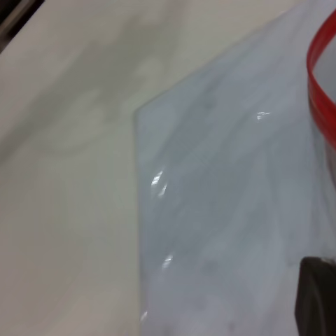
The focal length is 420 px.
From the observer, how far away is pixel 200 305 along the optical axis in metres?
0.25

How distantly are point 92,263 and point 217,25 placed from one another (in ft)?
0.75

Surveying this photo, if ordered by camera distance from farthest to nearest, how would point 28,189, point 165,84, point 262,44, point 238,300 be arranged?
1. point 28,189
2. point 165,84
3. point 262,44
4. point 238,300

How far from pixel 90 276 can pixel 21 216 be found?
149 mm

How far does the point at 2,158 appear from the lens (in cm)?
53.8

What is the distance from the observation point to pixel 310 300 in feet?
0.34

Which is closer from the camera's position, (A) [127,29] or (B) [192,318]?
(B) [192,318]

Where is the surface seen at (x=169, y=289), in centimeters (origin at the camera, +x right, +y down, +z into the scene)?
(0.1, 7.8, 27.4)

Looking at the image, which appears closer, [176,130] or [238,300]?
[238,300]

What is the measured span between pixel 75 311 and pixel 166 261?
0.313 ft

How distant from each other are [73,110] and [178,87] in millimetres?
157

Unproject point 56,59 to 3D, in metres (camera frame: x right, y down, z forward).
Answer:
(-0.149, -0.146, 0.575)

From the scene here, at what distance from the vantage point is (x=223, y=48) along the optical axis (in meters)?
0.36

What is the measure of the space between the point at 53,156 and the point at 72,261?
14.4 cm

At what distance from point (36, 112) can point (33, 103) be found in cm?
2.4

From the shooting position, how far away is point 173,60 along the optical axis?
39.6cm

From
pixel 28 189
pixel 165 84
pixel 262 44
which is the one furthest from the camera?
pixel 28 189

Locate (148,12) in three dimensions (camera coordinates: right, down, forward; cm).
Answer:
(-2.2, -17.1, 47.4)

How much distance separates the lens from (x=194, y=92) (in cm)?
35.3

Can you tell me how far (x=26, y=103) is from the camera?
0.57 meters

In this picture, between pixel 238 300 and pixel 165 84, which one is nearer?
pixel 238 300

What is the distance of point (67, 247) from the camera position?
0.37 meters

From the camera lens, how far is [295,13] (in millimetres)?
320
